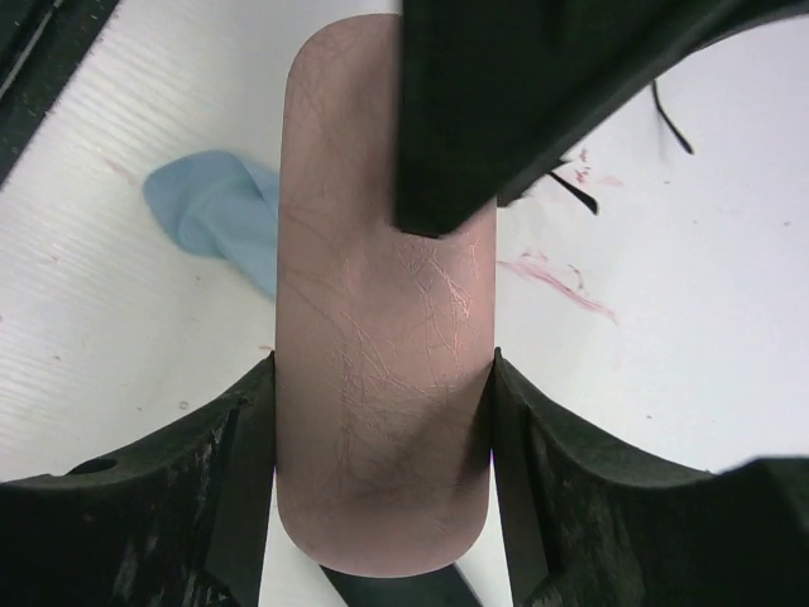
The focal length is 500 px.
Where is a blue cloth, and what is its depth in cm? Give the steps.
Pixel: (211, 199)
Edge pixels: (201, 254), (252, 162)
Size in pixels = √((252 − 201)² + (254 − 162)²) = 105 px
Actual size ≈ 5.5 cm
Distance from the camera = focal length × actual size ÷ size in pixels = 500 × 5.5 ÷ 105 = 26.2 cm
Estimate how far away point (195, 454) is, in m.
0.083
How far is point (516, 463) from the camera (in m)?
0.112
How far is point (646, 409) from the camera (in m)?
0.381
